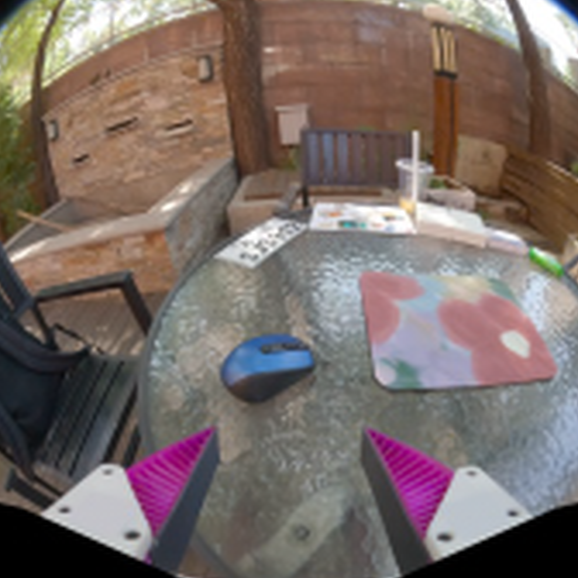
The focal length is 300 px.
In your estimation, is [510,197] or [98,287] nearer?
[98,287]

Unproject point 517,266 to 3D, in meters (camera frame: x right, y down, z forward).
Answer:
(0.427, -0.056, 0.442)

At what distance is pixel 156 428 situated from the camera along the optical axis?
243 millimetres

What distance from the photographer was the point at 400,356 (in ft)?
0.977

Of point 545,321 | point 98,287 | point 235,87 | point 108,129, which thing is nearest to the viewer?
point 545,321

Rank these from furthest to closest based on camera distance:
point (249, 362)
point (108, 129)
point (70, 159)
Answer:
point (70, 159) → point (108, 129) → point (249, 362)

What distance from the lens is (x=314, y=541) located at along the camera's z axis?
0.512 feet

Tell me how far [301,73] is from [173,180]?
6.080 feet

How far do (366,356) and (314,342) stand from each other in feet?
0.193

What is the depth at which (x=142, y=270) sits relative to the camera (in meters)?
1.655

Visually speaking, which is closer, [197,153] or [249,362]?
[249,362]

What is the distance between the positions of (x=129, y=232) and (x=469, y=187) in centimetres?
354.5

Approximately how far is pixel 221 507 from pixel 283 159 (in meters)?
3.405

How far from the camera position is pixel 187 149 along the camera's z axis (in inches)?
114.66

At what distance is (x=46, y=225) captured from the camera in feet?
8.495

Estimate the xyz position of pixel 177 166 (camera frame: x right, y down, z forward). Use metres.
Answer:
(-1.235, -1.396, 3.014)

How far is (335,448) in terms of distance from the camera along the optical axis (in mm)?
222

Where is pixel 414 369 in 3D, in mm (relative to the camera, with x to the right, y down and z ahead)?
(129, 80, 281)

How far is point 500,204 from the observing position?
8.347 feet

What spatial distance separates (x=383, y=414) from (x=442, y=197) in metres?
1.701

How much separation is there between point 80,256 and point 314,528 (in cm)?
203.1

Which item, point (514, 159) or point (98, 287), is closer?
point (98, 287)

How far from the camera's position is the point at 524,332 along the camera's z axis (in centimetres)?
30.7
